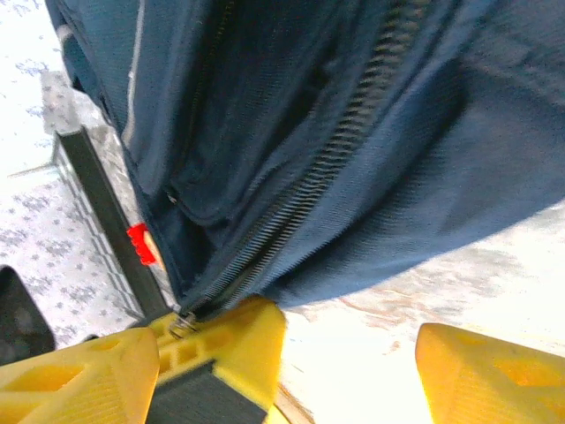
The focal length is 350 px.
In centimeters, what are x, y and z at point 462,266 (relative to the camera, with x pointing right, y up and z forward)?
(8.6, -2.6, 16.5)

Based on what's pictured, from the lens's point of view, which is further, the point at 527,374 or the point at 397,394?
the point at 397,394

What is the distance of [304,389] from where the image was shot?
1.119ft

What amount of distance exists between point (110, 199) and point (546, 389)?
631 mm

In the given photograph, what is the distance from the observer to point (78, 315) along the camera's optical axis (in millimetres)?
721

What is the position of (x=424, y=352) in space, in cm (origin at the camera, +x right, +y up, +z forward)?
(3.7, -3.7, 9.0)

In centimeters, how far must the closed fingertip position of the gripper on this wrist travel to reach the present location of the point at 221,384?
5.0

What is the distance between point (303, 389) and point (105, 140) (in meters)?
0.441

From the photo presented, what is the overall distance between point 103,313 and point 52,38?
0.534 meters

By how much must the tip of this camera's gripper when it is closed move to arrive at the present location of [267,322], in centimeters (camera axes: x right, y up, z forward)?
(-0.8, -1.2, 5.4)

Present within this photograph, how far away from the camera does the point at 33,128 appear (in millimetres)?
668

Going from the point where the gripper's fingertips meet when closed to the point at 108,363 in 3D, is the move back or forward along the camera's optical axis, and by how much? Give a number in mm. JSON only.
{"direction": "back", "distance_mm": 23}

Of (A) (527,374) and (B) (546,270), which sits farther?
(B) (546,270)

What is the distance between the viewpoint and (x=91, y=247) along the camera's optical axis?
77.8cm

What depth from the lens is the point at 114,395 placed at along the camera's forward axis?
0.072 meters

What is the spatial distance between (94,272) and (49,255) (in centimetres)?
9.5

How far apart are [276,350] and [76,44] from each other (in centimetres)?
30.4

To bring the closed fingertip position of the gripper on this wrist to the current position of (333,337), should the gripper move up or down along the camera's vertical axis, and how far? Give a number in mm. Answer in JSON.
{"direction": "down", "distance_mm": 62}

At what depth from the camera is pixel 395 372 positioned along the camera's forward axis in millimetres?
230

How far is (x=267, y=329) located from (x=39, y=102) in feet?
2.245

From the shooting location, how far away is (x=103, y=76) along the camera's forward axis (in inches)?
9.30

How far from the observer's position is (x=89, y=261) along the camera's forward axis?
0.767 metres

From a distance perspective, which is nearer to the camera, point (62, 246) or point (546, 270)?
point (546, 270)

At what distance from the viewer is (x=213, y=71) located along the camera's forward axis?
0.141 m

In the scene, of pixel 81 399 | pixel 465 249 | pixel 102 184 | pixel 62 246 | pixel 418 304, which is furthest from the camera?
pixel 62 246

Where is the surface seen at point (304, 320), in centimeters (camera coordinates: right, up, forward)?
(1.7, -9.1, 28.9)

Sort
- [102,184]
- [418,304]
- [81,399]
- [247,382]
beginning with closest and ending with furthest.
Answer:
[81,399], [247,382], [418,304], [102,184]
